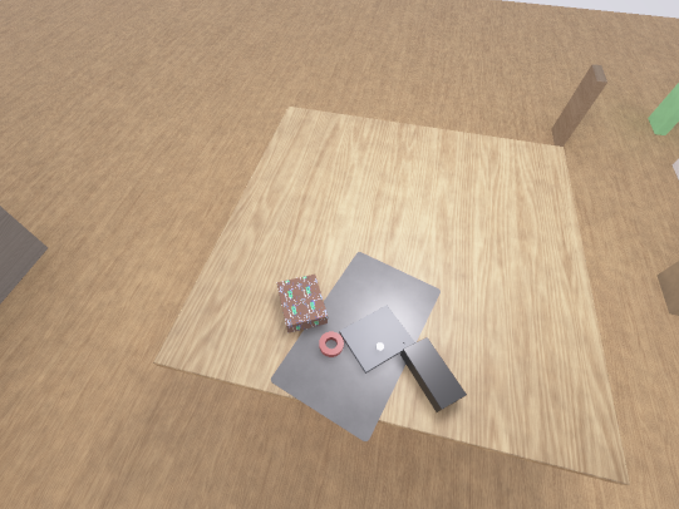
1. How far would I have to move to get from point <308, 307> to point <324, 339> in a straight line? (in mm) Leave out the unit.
93
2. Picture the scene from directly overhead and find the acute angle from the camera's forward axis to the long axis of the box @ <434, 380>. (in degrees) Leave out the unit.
30
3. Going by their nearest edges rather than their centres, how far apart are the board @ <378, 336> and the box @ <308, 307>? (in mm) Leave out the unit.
40
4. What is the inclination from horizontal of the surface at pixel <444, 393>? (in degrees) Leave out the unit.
0
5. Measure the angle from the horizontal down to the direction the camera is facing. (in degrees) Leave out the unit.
54
